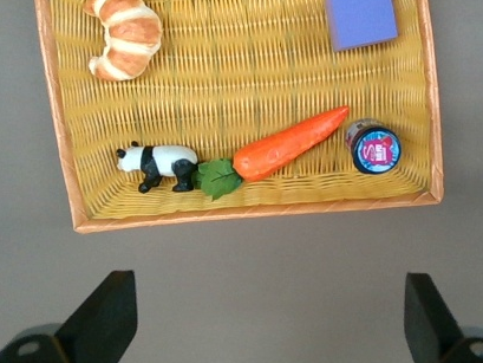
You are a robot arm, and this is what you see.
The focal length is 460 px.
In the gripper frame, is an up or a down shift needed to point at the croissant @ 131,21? In the end effector's frame, the vertical direction toward the croissant @ 131,21 is up.
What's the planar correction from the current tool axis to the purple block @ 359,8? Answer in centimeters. The in-plane displacement from the gripper axis to the purple block @ 359,8 amounts to 7.0 cm to the right and 15.4 cm up.
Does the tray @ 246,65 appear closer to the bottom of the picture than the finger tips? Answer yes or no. No.
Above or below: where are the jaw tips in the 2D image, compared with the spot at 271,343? The jaw tips appear above the spot at 271,343 in the 2D image.
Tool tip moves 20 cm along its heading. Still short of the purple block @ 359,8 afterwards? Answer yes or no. yes
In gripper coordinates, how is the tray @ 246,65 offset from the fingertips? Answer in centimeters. In gripper coordinates, the offset from the fingertips to the tray @ 246,65 is 5.1 cm to the left, 10.0 cm up and 37.2 cm forward.
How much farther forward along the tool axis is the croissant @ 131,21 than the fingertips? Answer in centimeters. Looks like 32.1 cm.
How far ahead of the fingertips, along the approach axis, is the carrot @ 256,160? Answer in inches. 13.2 in ahead.
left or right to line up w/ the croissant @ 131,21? I'd say left.
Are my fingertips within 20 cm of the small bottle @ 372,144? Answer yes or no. no
